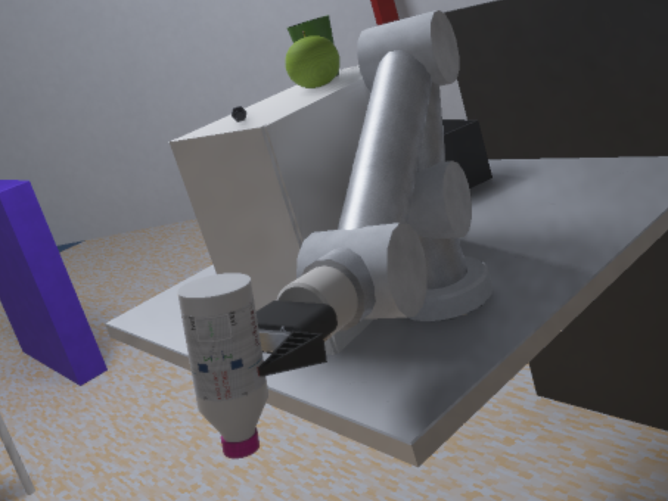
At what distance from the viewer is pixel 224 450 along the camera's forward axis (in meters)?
0.597

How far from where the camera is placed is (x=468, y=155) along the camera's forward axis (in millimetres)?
1381

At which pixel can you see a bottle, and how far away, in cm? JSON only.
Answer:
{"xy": [226, 357], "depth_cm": 55.6}

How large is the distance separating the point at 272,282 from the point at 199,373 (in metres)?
0.389

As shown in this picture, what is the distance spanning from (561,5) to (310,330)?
1.234 metres

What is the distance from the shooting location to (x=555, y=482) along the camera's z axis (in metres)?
1.851

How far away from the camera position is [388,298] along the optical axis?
72.4 centimetres

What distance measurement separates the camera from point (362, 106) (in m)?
0.986

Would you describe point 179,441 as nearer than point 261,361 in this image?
No

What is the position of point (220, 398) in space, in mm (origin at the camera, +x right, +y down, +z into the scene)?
(-86, 112, 565)

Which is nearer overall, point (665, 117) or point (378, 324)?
point (378, 324)

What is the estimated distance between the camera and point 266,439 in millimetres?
2397

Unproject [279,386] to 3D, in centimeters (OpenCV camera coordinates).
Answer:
(-6.7, 16.6, 90.9)

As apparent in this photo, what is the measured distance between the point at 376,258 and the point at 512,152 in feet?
4.014

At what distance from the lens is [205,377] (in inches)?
22.17

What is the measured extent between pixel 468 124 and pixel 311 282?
79.3 centimetres

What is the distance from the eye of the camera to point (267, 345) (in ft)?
2.072
